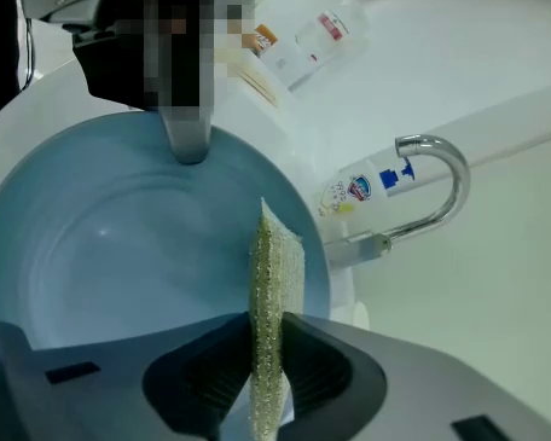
### Say which is nearer to the lens: the spot at (x=357, y=145) or the thin yellow-green scrubber seen at (x=278, y=270). Reply in plain English.
The thin yellow-green scrubber seen at (x=278, y=270) is in front.

### What is the distance between the camera and the spot at (x=312, y=148)? Reply in plain English.
The spot at (x=312, y=148) sits about 50.1 centimetres away.

### Please give distance of the spot at (x=404, y=179) from the thin yellow-green scrubber seen at (x=278, y=270). Reply in plain English.
28.6 centimetres or so.

### Quick one: depth of the spot at (x=404, y=179)? Reply in plain English.
Close to 26.3 centimetres.

### Roughly how far is the spot at (x=271, y=329) from the spot at (x=431, y=318) in the actual scene? Reply in plain English.
Roughly 42.0 centimetres.

### Does the spot at (x=431, y=318) appear deeper in the image than the spot at (x=285, y=336)?
Yes.

### How far is the spot at (x=271, y=329) from where the picture was taken? Reply in plain English.
It's 9.0 centimetres away.

### Where along the depth axis is the spot at (x=158, y=154), counting from the camera? Reply in plain English.
Its depth is about 9.9 centimetres.

